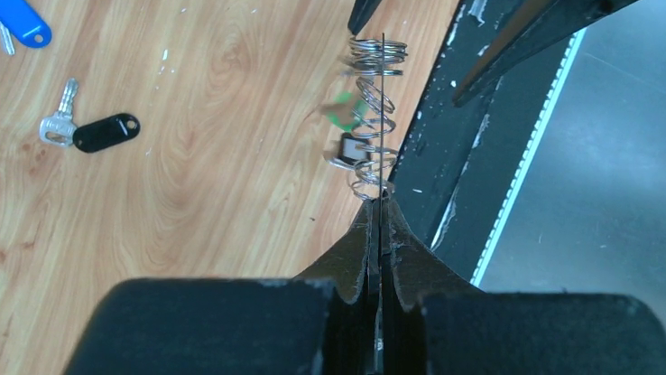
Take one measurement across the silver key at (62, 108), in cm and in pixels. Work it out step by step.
True span ≈ 5.3 cm
Opposite edges: (53, 143), (72, 77)
Span in the image = √((72 - 53)² + (143 - 77)²) = 69 px
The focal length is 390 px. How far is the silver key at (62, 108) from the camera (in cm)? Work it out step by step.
Depth = focal length × true span / span in the image = 390 × 5.3 / 69 = 30.0 cm
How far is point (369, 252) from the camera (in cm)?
9.4
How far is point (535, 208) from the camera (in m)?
0.403
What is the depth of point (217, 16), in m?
0.314
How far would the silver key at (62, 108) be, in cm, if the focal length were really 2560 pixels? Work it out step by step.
Depth = focal length × true span / span in the image = 2560 × 5.3 / 69 = 196.6 cm
